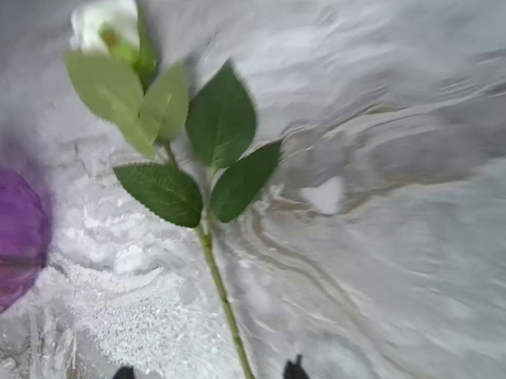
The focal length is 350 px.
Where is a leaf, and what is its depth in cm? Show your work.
Location: (245, 177)
Edges: (216, 215), (272, 142)
Size in the image = sqrt((272 - 216)^2 + (215 - 142)^2) = 92 px
Physical size ≈ 5.2 cm
Depth = focal length * physical size / size in the image = 350 * 5.2 / 92 = 19.8 cm
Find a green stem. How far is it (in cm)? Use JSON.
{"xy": [204, 236], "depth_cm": 20.9}
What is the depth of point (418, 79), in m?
0.184
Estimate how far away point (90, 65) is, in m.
0.222
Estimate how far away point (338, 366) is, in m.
0.169
